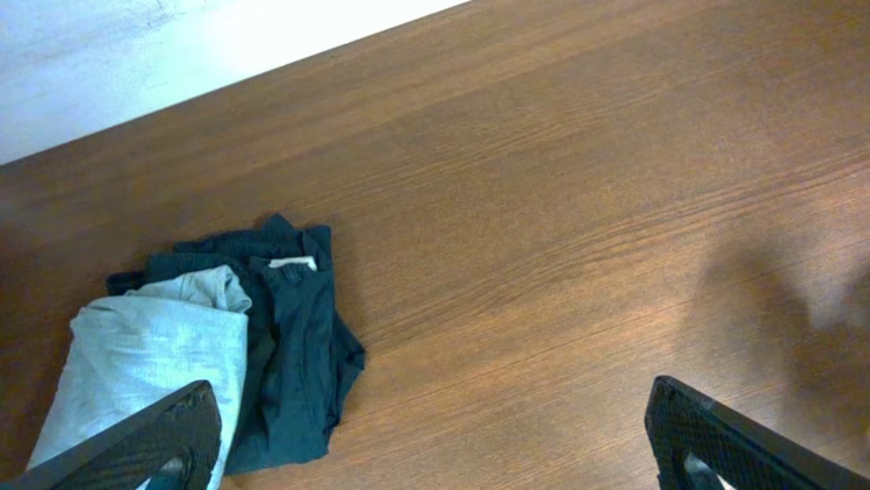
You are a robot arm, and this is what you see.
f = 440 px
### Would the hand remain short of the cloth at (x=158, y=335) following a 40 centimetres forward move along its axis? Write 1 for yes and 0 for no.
0

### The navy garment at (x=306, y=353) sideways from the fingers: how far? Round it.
13 centimetres to the left.

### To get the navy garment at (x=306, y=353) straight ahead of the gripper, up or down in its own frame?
Down.

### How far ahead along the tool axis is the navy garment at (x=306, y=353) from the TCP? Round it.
26 centimetres.

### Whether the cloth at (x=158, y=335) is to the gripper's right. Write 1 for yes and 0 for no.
0

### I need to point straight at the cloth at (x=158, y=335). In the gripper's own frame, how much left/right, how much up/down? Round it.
26 centimetres to the left; 18 centimetres down.

